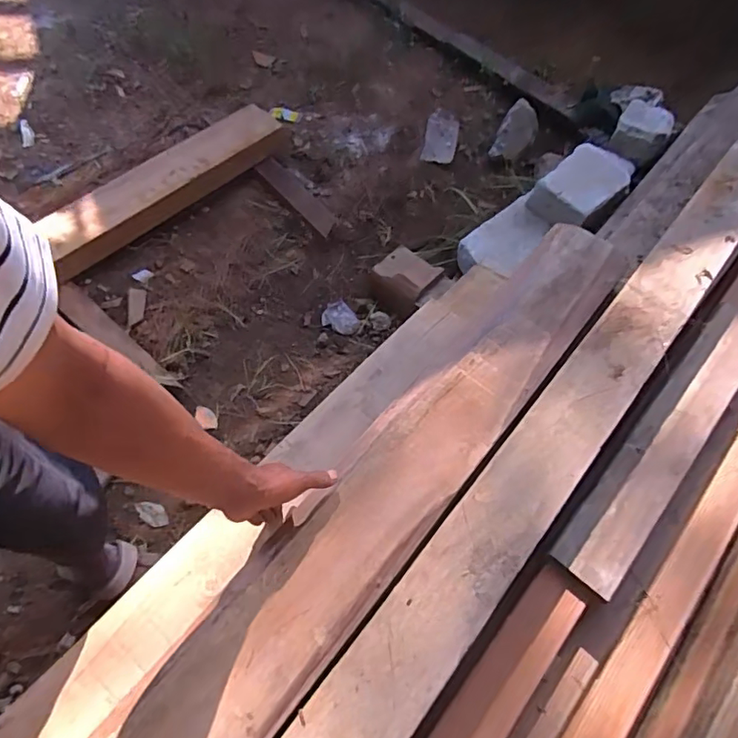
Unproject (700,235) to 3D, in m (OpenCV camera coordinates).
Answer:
(0.518, -0.209, 0.844)

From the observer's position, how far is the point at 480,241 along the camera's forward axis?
1.327 meters

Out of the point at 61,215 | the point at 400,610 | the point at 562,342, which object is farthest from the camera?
the point at 61,215

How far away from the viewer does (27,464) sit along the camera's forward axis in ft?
1.859

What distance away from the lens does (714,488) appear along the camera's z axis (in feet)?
2.758

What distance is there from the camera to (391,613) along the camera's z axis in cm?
58.2

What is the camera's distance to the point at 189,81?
1.732 meters

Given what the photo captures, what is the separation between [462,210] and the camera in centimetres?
146.8

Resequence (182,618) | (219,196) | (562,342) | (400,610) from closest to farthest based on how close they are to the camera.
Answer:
(400,610), (182,618), (562,342), (219,196)

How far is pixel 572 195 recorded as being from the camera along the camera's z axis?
1274 mm

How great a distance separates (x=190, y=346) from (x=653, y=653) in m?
1.046

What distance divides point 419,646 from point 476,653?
137 millimetres

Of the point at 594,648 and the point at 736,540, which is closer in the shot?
the point at 594,648

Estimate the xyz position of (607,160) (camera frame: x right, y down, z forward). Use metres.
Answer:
(0.568, -0.498, 1.290)

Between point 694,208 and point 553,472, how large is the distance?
534 millimetres

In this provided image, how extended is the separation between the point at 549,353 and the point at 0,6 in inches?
86.78

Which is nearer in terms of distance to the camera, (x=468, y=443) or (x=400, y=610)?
(x=400, y=610)

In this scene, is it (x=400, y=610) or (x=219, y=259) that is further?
(x=219, y=259)

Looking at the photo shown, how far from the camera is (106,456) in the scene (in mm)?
435

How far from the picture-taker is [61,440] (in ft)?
1.312

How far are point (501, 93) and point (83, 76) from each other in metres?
1.320

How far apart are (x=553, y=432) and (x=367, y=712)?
38.6 cm

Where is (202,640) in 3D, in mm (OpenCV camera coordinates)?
(-183, 298, 588)
